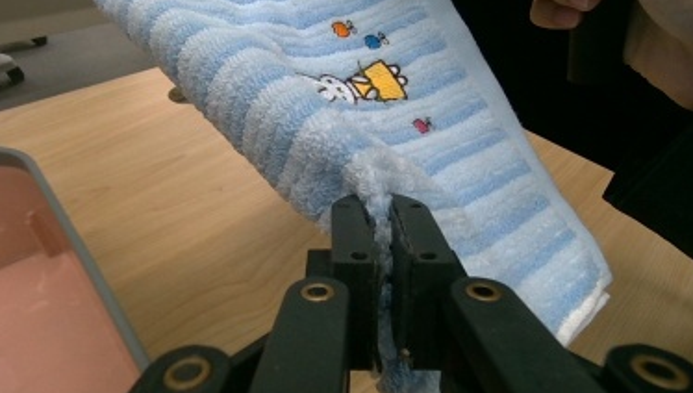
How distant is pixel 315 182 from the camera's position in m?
0.13

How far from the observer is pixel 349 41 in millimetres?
186

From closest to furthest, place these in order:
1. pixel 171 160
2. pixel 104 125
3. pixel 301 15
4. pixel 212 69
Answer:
pixel 212 69 < pixel 301 15 < pixel 171 160 < pixel 104 125

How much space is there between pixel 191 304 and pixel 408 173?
7.80 inches

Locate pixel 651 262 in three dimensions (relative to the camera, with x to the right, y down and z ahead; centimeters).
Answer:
(24.3, 5.3, 32.5)

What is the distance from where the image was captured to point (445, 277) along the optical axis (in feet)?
0.26

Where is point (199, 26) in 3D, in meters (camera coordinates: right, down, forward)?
(-0.052, -0.059, 0.140)

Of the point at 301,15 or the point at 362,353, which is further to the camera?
the point at 301,15

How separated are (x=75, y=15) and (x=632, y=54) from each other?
145.3 centimetres

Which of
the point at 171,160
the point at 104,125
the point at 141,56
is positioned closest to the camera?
the point at 171,160

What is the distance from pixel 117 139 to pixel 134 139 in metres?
0.02

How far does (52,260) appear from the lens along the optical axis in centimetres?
27.8

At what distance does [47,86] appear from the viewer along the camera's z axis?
1503mm

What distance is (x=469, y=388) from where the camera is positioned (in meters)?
0.07

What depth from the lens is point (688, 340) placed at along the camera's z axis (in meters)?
0.28

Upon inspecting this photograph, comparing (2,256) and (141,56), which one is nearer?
(2,256)

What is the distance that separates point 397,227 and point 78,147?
1.301ft

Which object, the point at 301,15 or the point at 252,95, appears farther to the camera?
the point at 301,15

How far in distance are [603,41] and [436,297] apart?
7.82 inches

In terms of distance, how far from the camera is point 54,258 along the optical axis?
0.28 metres

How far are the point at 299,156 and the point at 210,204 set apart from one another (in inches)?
9.22

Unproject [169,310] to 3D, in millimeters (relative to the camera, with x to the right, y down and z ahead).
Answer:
(-118, 76, 262)

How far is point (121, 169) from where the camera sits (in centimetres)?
36.1
